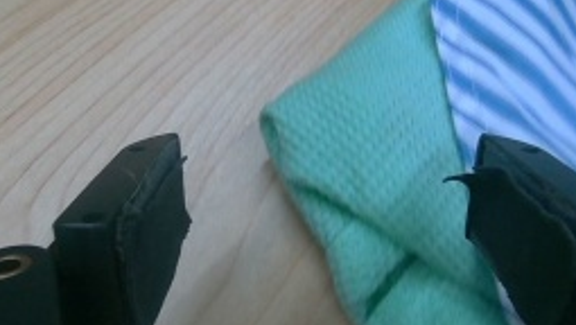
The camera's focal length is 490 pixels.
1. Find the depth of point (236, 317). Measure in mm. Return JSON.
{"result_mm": 119}
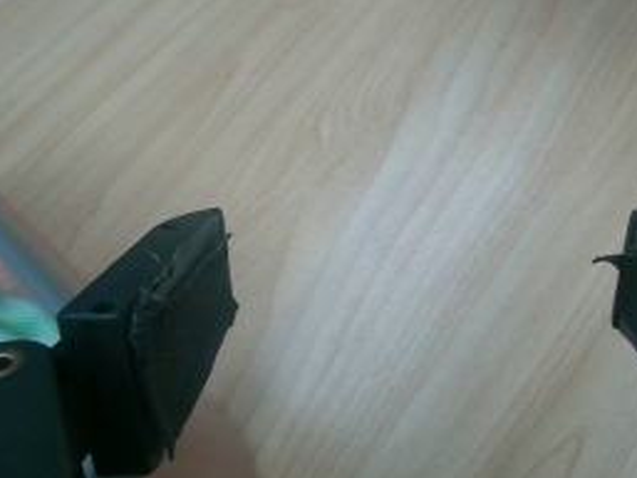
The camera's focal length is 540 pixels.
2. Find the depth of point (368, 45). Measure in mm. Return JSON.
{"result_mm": 269}
